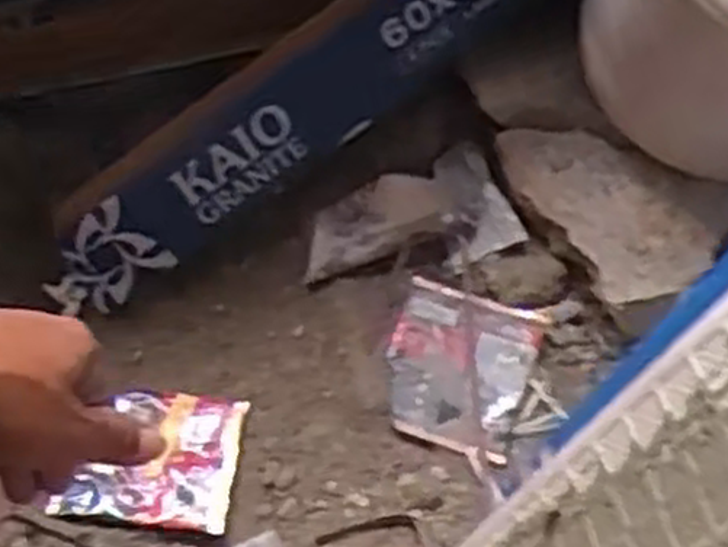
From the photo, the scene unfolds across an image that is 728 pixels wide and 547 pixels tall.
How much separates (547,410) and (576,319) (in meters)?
0.073

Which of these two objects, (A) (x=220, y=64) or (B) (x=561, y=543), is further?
(A) (x=220, y=64)

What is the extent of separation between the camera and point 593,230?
0.759 metres

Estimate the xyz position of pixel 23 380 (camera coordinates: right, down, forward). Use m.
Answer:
(-0.127, 0.040, 0.424)

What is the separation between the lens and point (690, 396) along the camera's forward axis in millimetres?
497

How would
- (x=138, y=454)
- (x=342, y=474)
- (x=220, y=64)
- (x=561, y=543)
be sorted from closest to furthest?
1. (x=138, y=454)
2. (x=561, y=543)
3. (x=342, y=474)
4. (x=220, y=64)

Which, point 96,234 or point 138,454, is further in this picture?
point 96,234

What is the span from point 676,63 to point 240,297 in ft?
1.055

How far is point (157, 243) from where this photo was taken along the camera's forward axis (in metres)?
0.769

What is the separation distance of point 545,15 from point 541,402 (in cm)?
26.8

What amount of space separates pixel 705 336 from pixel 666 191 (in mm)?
288

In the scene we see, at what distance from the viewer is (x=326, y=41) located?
784 millimetres

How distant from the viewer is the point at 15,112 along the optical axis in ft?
2.602

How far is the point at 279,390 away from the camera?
743 mm

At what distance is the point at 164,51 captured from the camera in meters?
0.788

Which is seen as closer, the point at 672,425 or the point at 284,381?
the point at 672,425

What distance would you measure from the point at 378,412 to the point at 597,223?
0.624ft

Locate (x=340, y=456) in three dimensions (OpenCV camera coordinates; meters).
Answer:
(-0.015, 0.115, 0.719)

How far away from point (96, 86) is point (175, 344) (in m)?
0.185

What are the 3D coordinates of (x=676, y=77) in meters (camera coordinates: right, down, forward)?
(0.180, -0.113, 0.676)

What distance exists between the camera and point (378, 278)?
77.7 cm

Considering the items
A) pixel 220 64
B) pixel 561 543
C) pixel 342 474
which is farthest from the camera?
pixel 220 64

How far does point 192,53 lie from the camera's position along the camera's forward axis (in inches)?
31.03
